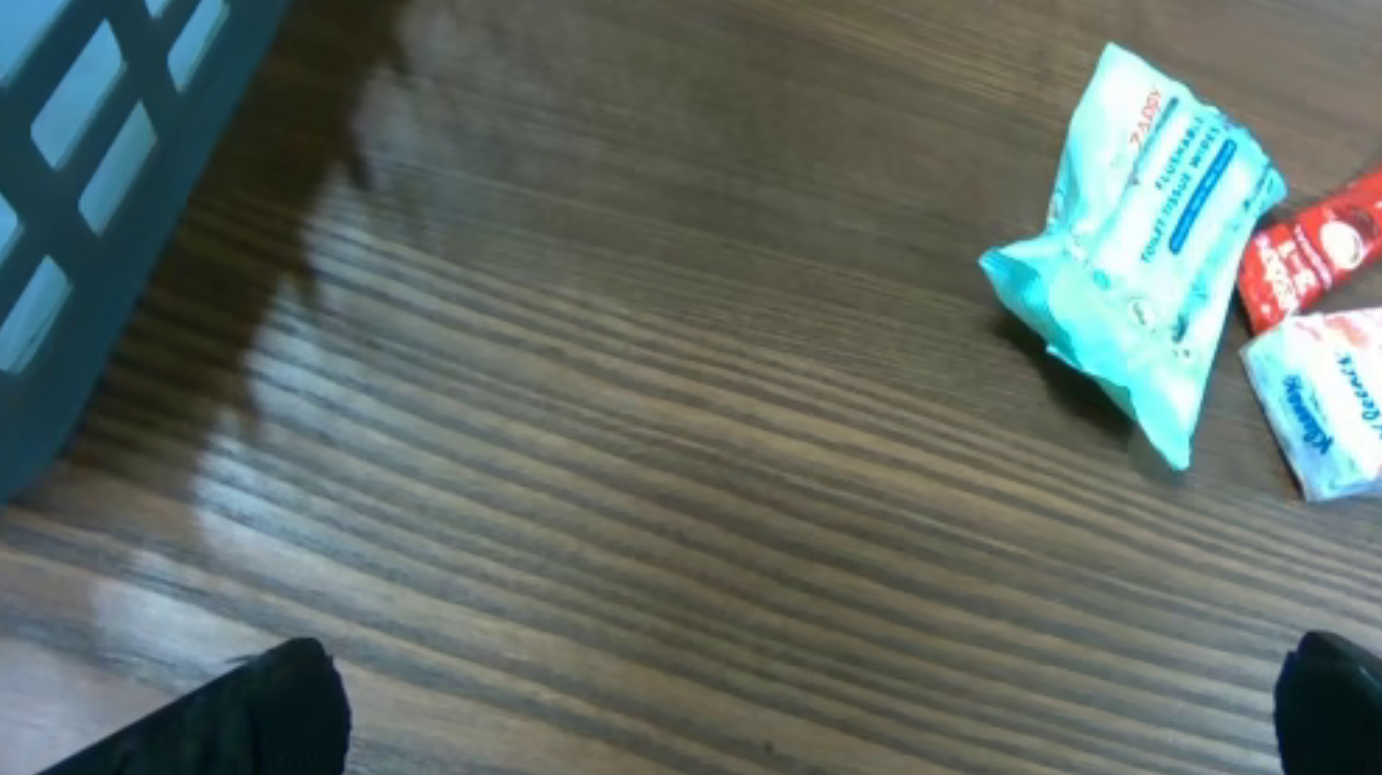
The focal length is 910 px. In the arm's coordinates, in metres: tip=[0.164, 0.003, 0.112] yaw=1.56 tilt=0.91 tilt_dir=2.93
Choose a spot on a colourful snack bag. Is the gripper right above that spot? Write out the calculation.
Colourful snack bag: pixel (1123, 278)
Going straight down, the gripper lands at: (668, 734)
Error right in the image ≈ 0.117 m
Error up in the image ≈ 0.122 m
Image right, in the arm's axes = (cos(yaw), sin(yaw)) = (cos(1.56), sin(1.56)) = (0.011, 1.000)
Image up, in the arm's axes = (-sin(yaw), cos(yaw)) = (-1.000, 0.011)
Move = error right × image right + error up × image up = 0.117 × (0.011, 1.000) + 0.122 × (-1.000, 0.011) = (-0.121, 0.118) m
New position = tip + move = (0.164, 0.003) + (-0.121, 0.118) = (0.043, 0.121) m
Length of the move = √((-0.121)² + 0.118²) = 0.169 m
Lined up (within 0.02 m)? 0.169 ≥ 0.02, so no
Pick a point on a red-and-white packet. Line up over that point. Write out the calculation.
Red-and-white packet: pixel (1302, 256)
Going straight down, the gripper lands at: (668, 734)
Error right in the image ≈ 0.201 m
Error up in the image ≈ 0.154 m
Image right, in the arm's axes = (cos(yaw), sin(yaw)) = (cos(1.56), sin(1.56)) = (0.011, 1.000)
Image up, in the arm's axes = (-sin(yaw), cos(yaw)) = (-1.000, 0.011)
Move = error right × image right + error up × image up = 0.201 × (0.011, 1.000) + 0.154 × (-1.000, 0.011) = (-0.152, 0.203) m
New position = tip + move = (0.164, 0.003) + (-0.152, 0.203) = (0.012, 0.206) m
Length of the move = √((-0.152)² + 0.203²) = 0.254 m
Lined up already (within 0.02 m)? 0.254 ≥ 0.02, so no
